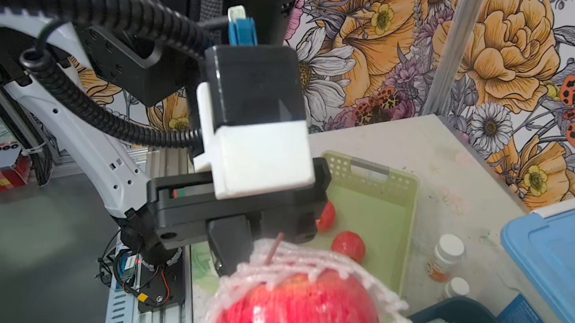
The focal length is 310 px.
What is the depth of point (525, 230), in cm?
43.2
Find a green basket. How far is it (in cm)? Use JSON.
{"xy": [372, 192], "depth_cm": 68.5}
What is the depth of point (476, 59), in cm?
79.9
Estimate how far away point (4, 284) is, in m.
0.524
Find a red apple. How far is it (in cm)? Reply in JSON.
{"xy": [348, 244], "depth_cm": 54.7}
